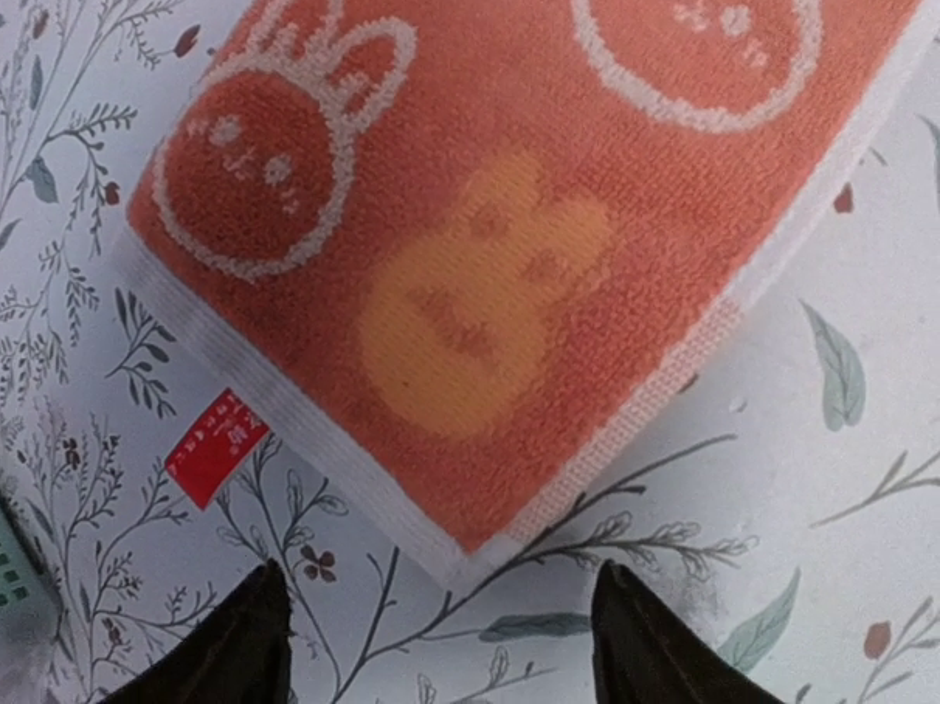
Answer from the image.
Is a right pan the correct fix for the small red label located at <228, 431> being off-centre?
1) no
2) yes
1
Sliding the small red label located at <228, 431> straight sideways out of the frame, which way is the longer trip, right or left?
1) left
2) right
2
